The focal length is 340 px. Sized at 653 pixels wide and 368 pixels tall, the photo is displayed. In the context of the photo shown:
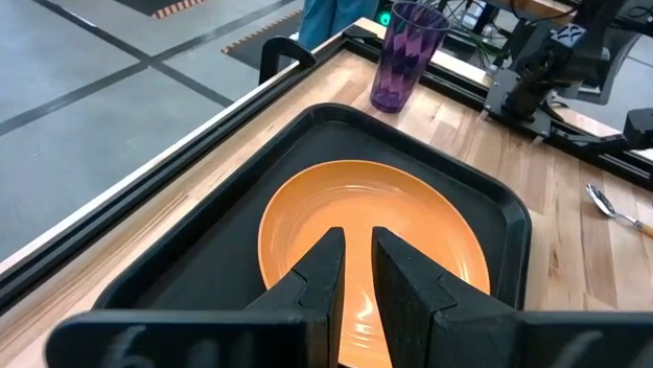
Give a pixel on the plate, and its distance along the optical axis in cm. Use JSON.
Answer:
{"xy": [306, 220], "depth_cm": 39.2}

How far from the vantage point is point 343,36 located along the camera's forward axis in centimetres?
71.0

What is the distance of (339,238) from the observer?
0.095 metres

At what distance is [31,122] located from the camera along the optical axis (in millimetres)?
1498

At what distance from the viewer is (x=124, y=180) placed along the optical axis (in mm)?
372

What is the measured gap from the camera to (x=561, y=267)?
0.439m

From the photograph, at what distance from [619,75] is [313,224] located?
410.4 centimetres

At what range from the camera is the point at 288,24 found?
8.634 ft

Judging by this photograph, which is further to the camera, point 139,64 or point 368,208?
point 139,64

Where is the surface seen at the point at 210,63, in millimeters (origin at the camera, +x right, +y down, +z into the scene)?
(-711, -740, 2076)

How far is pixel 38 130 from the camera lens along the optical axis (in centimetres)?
147.8

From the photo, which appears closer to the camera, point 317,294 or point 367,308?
point 317,294

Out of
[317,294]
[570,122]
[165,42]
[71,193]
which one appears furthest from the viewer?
[165,42]

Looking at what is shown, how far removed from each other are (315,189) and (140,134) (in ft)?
4.800

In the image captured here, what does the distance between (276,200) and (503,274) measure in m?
0.288

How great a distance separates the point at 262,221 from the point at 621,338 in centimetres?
32.6

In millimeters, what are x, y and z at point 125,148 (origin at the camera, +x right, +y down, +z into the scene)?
(-891, -155, 1502)

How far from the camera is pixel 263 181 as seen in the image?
42.7 centimetres
